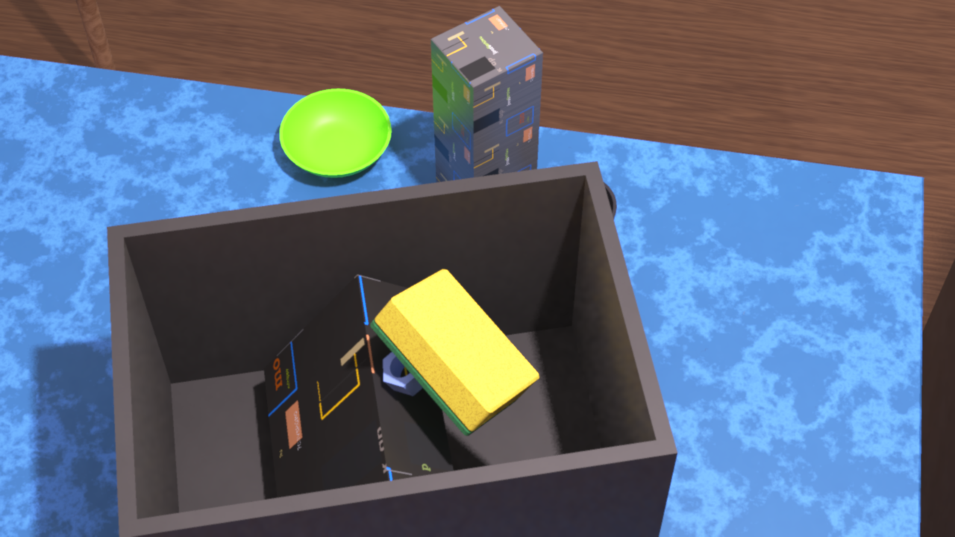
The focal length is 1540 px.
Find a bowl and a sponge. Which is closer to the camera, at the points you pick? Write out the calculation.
Bowl: pixel (335, 133), depth: about 150.0 cm
Sponge: pixel (454, 350), depth: about 112.0 cm
Compare the depths: 112.0 < 150.0
Closer to the camera: sponge
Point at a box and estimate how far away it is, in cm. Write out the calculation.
Position in the image: (486, 98)
Edges: (432, 95), (540, 91)
Span in the image = sqrt((540 - 432)^2 + (95 - 91)^2) = 108 px
Physical span: about 9.6 cm
Distance = focal length * physical span / span in the image = 1540 * 9.6 / 108 = 136.9 cm
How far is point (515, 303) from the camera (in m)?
1.329
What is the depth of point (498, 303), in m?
1.323
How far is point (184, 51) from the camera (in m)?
2.464
